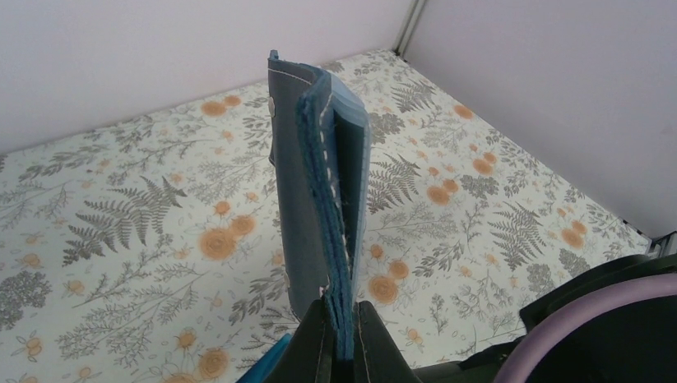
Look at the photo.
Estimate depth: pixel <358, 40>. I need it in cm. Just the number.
81.9
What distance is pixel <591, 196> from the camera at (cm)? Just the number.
77.9
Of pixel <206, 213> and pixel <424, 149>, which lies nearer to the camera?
pixel <206, 213>
